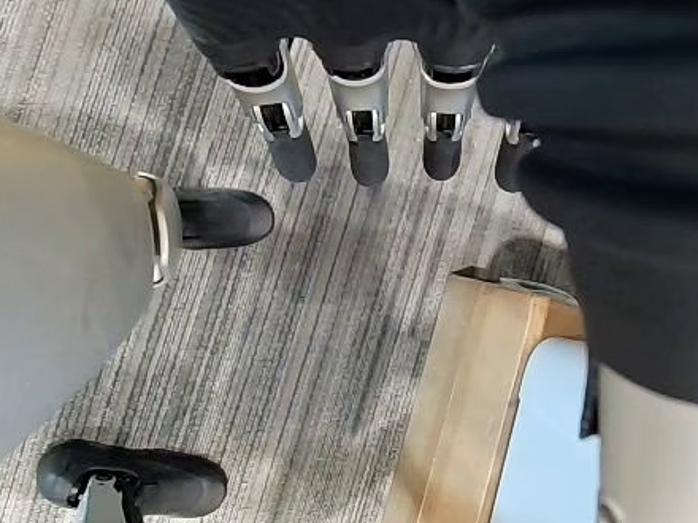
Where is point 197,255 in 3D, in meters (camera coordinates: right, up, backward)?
(-0.166, 0.005, -0.571)

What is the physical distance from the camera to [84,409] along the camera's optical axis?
21.82 inches

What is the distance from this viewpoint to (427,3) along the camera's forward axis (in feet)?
0.249

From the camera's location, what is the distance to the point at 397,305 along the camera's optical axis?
0.635 m

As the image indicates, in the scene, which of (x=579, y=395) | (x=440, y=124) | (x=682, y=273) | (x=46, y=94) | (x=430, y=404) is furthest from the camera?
(x=430, y=404)

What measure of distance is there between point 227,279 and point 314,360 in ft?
0.466

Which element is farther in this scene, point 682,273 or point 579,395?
point 579,395

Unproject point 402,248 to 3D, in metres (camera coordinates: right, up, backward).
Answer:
(0.069, 0.017, -0.631)

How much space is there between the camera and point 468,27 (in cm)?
8.4

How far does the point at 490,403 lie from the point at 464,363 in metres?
0.071

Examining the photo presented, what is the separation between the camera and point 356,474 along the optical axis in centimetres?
63.5

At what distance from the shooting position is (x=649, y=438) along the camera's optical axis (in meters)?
0.065

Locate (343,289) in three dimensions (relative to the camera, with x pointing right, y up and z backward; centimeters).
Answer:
(-0.6, -3.5, -61.4)

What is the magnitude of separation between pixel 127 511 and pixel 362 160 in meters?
0.444

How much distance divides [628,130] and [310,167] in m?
0.145

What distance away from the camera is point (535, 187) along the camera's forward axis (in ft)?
0.225

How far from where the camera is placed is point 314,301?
60.5 cm

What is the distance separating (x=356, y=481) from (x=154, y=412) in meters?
0.261

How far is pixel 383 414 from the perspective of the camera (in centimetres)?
63.9

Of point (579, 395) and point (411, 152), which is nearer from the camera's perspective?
point (579, 395)

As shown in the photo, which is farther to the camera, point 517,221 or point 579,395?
point 517,221

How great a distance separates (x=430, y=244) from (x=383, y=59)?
511 millimetres

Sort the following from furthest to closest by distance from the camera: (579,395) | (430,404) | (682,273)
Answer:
(430,404) → (579,395) → (682,273)
